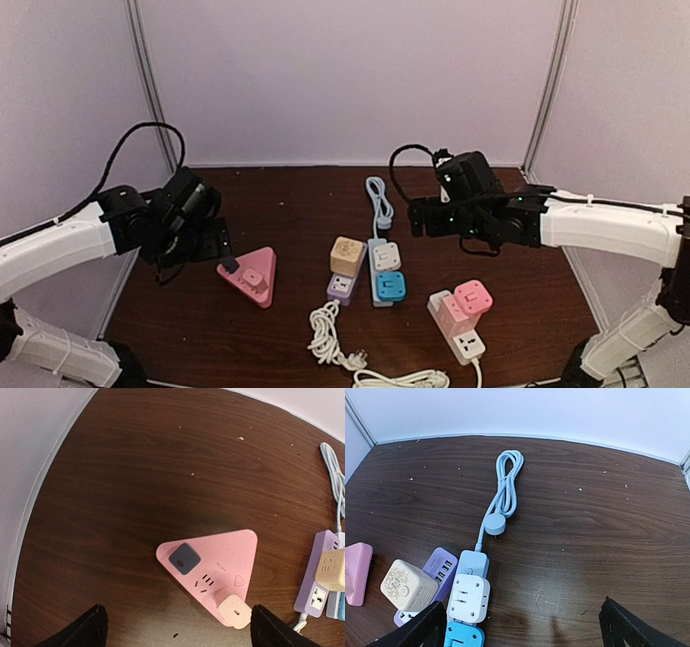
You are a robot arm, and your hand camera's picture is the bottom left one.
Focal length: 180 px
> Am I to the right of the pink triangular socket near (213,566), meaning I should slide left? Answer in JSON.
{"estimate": false}
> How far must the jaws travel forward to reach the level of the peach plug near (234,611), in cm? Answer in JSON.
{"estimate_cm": 5.9}
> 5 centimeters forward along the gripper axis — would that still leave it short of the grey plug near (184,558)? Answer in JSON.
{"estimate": true}
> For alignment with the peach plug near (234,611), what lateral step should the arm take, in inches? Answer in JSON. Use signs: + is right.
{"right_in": 2.4}
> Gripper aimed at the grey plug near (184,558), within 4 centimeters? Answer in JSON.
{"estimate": true}
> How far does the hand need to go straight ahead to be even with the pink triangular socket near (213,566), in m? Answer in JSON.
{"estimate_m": 0.119}
